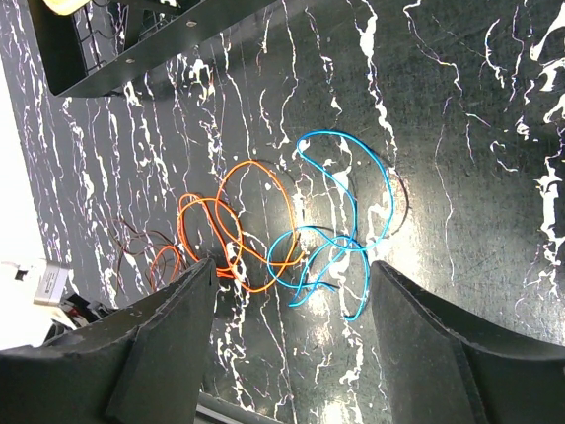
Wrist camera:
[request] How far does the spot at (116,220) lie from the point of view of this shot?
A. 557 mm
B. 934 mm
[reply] A.
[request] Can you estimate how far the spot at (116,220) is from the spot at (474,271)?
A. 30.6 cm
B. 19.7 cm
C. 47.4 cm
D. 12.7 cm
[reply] C.
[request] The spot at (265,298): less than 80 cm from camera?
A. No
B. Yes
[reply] B.
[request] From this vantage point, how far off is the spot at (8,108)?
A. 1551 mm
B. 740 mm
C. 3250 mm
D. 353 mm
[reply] B.
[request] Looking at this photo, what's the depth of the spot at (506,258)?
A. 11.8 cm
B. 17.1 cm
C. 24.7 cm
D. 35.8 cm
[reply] C.
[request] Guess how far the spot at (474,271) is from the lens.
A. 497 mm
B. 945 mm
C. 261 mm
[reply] C.
